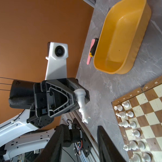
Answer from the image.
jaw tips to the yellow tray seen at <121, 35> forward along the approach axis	34.9 centimetres
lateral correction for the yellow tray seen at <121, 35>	right
